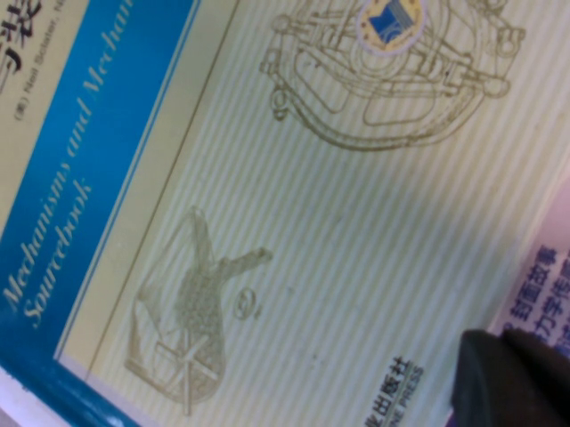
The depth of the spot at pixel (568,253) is 11.9 centimetres.
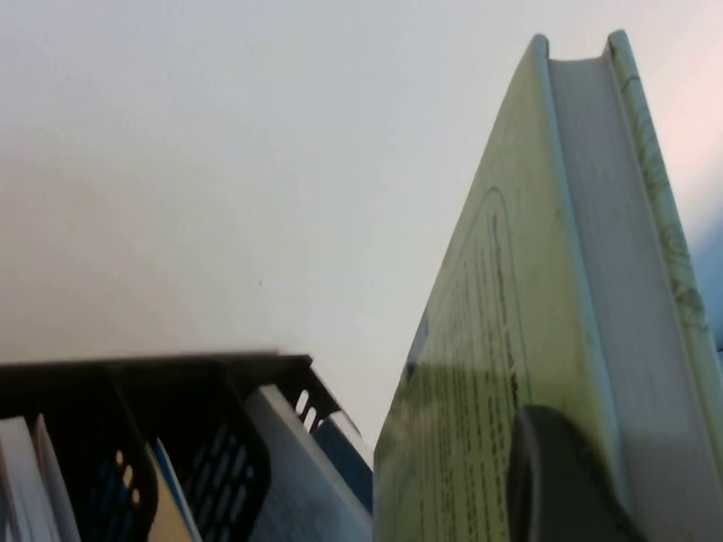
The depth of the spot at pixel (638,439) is 9.5 centimetres.
